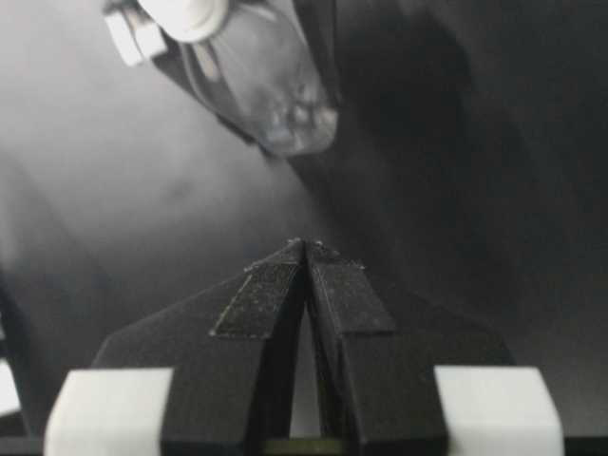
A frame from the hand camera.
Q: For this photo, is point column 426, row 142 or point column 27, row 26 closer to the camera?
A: point column 426, row 142
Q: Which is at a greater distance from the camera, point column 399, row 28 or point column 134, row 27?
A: point column 399, row 28
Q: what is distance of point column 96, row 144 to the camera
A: 0.513 meters
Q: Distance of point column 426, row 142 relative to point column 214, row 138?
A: 0.163 meters
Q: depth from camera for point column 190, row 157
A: 0.485 meters
